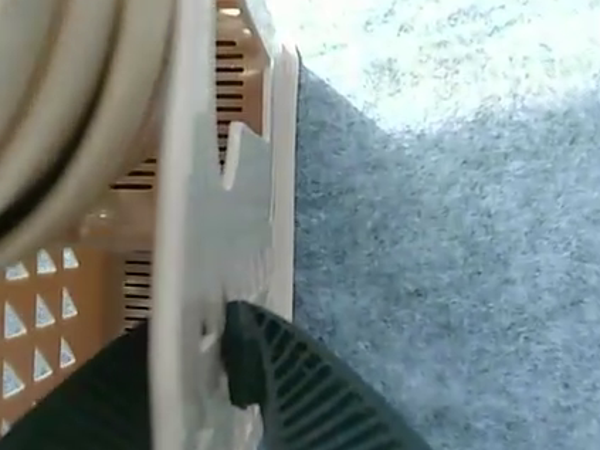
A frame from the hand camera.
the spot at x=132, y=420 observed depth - 9.4 cm
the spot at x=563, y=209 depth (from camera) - 19.5 cm
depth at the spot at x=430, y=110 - 19.2 cm
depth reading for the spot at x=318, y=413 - 9.8 cm
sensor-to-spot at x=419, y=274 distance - 20.0 cm
